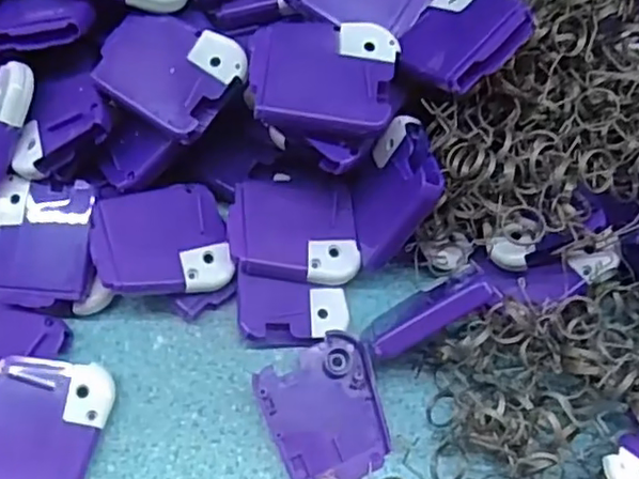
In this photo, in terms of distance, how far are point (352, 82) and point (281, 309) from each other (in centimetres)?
10.8

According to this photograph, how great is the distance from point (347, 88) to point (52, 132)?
0.14 metres

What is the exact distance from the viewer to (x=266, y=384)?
0.30 meters

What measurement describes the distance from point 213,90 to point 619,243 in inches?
7.73

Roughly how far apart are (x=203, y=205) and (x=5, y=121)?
0.10 m

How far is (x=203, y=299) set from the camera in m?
0.32

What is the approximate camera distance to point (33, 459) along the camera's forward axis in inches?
10.84

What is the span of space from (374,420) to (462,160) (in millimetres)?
123

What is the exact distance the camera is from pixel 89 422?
0.953 feet

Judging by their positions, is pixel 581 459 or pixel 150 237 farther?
pixel 150 237

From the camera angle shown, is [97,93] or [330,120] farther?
[97,93]

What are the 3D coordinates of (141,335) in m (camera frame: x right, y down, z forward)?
(-0.086, 0.046, 0.324)

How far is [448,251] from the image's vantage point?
0.32m

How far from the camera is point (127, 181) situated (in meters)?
0.32

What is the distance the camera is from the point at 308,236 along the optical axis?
32.0 cm

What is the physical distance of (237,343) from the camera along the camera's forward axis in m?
0.32

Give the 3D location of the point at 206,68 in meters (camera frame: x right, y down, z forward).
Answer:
(-0.052, -0.078, 0.305)

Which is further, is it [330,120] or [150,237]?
[150,237]

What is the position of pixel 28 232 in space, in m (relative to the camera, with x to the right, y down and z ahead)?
(-0.137, -0.003, 0.314)

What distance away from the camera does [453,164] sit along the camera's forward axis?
299mm

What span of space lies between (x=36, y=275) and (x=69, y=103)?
0.268 ft
